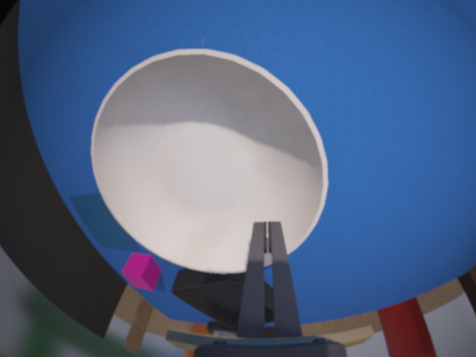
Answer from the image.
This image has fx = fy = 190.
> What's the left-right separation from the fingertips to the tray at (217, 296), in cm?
7.7 left
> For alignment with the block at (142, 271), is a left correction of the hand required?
yes
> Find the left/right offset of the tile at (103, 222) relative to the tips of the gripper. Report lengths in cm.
22.4 left
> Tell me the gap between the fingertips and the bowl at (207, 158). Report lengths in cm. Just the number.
7.0
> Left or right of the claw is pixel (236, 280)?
left
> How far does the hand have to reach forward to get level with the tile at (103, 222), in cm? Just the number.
5.0
